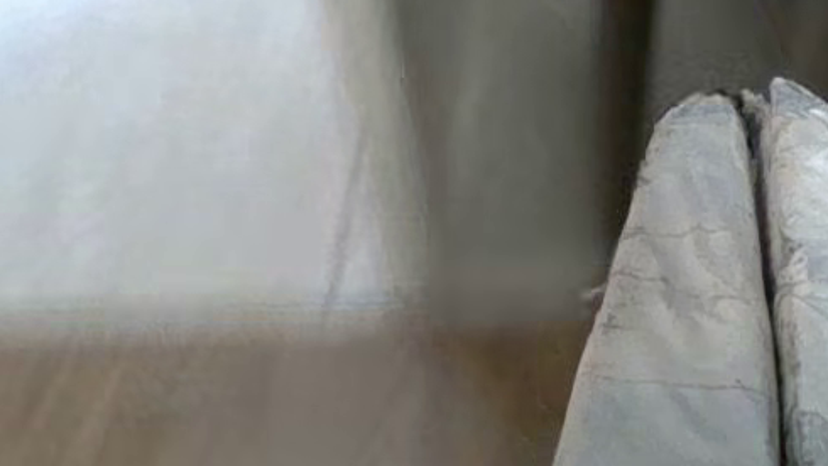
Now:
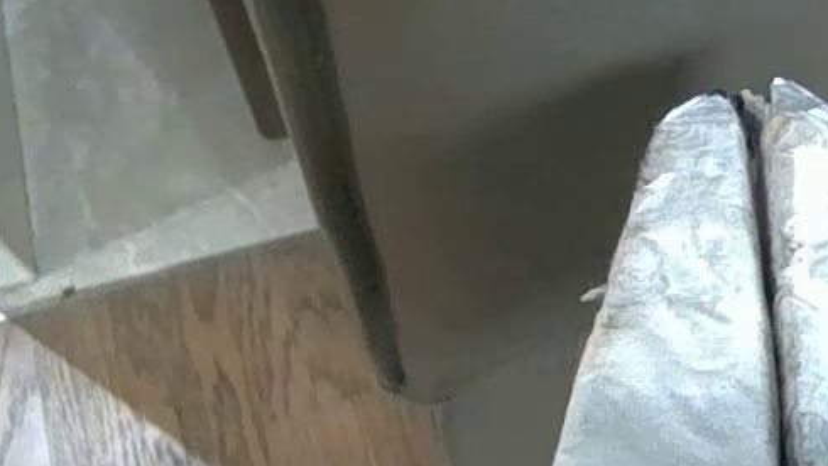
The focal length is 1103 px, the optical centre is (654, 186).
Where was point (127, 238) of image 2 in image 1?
[534, 257]
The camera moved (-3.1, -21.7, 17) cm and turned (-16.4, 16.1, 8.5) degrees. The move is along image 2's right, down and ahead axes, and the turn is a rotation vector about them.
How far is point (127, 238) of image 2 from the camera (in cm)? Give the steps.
Match in image 1: (534, 257)
Lens distortion: small
With the camera's turn undone = (534, 257) rotated by (16.4, -16.1, -8.5) degrees = (183, -27)
Parallax in y = -27 − 238 = -265 px
Pixels from centre = -27 − 186 = -213 px
Depth = (focal length × move down − pixels from centre × move ahead) ÷ parallax = (1103 × (-21.7) − (-213) × 17) ÷ (-265) = (-23935.1 − (-3621)) ÷ (-265) = -20314.1 ÷ (-265) = 76.7 cm
